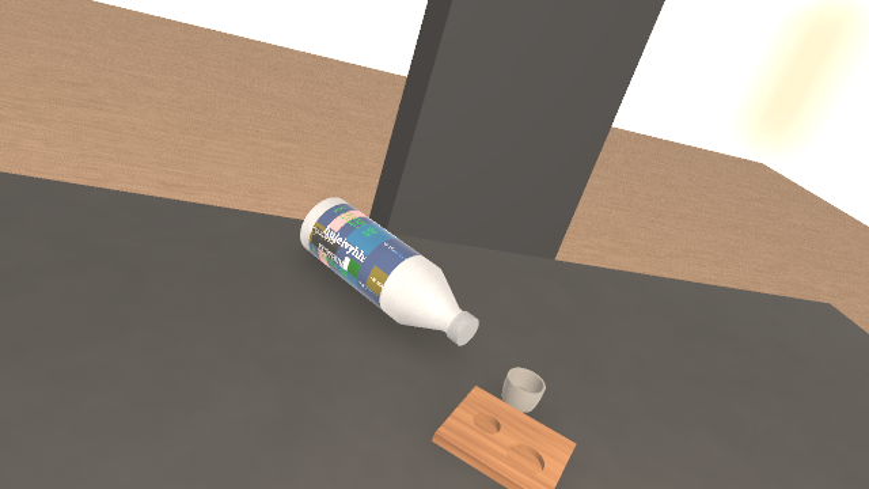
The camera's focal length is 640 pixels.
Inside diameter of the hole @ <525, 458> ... 0.03 m
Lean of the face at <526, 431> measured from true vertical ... 90°
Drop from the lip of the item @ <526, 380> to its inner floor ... 0.02 m
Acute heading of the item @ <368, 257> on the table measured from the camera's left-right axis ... 42°
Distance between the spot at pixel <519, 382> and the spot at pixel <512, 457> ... 0.09 m
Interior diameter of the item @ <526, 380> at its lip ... 0.03 m
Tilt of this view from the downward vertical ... 65°
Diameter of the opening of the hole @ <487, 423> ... 0.02 m
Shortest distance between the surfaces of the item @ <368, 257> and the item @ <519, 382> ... 0.05 m
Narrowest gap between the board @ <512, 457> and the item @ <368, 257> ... 0.04 m
